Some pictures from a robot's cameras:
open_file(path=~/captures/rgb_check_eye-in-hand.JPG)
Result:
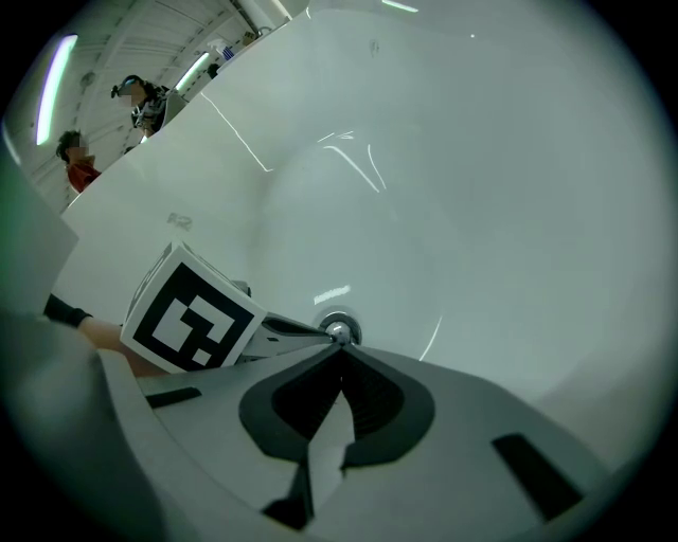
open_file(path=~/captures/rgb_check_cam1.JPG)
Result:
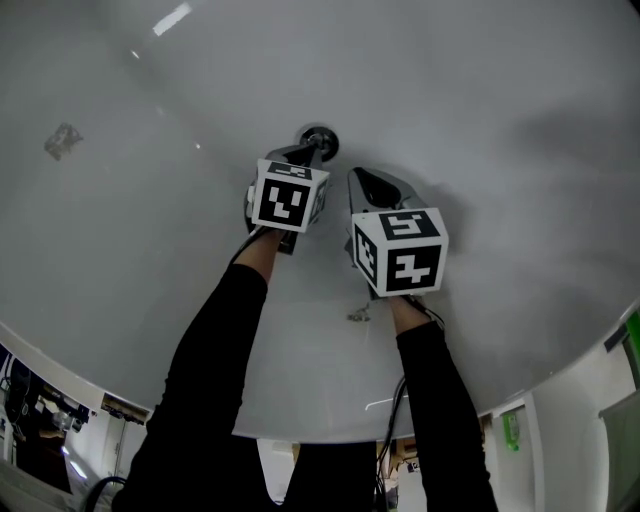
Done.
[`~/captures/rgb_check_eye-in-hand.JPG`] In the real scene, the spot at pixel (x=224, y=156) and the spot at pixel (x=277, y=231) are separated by 44.6cm, point to point.
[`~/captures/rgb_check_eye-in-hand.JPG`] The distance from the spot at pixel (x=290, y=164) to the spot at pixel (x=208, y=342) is 58.5cm.
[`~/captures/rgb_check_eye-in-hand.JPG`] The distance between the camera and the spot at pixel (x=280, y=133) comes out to 48.2cm.
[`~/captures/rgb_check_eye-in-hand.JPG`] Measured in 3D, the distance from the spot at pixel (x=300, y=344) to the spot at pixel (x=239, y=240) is 34.8cm.
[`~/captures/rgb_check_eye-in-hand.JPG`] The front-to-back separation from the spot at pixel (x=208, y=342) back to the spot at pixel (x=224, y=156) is 37.8cm.
